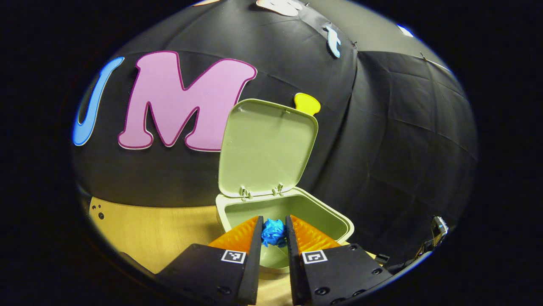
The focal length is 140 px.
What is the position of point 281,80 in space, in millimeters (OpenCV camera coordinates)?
(29, -264, 354)

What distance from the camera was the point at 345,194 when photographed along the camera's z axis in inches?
25.12

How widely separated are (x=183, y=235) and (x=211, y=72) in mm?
566

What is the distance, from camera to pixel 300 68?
0.365 m

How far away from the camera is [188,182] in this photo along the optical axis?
0.368 metres

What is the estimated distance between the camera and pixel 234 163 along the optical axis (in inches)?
8.38

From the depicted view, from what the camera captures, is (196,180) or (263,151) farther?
(196,180)

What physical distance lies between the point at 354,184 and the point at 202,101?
761mm

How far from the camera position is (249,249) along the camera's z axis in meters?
0.071

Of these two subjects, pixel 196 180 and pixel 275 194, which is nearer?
pixel 275 194

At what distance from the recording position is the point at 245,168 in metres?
0.227

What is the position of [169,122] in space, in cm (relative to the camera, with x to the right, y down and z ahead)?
(-25.1, -9.6, 25.6)

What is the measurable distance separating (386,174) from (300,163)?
545 mm

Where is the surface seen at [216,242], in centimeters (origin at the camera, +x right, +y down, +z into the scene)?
(-4.0, 7.1, 7.4)

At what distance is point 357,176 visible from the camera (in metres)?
0.600

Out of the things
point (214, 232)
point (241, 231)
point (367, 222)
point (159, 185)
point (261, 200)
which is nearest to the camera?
point (241, 231)

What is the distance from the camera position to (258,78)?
32.1 cm

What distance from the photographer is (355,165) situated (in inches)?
23.91

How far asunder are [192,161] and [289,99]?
0.370 m

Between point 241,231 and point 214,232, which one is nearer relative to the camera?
point 241,231

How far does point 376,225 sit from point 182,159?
3.069 feet

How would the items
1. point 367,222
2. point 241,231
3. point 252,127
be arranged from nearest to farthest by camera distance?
point 241,231, point 252,127, point 367,222

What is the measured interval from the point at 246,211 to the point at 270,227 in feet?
0.540
